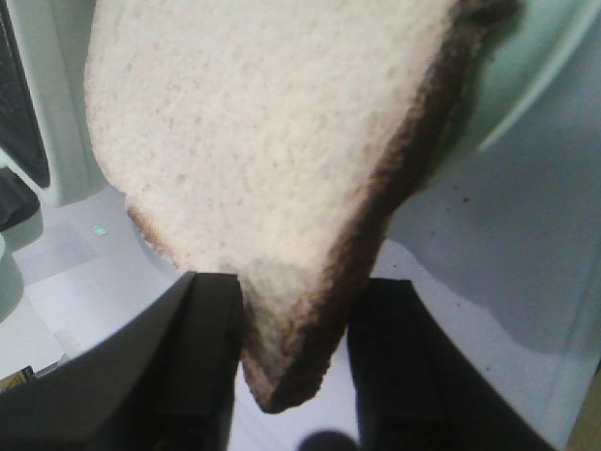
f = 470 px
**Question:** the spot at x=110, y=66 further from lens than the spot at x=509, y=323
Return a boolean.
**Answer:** true

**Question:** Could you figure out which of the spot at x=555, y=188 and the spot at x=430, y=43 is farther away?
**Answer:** the spot at x=555, y=188

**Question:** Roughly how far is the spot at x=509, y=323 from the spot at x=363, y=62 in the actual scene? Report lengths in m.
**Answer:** 0.083 metres

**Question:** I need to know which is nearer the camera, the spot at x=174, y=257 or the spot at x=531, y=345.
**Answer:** the spot at x=531, y=345

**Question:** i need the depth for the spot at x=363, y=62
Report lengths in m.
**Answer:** 0.093 metres

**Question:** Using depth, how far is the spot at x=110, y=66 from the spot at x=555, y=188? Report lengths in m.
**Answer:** 0.145 metres

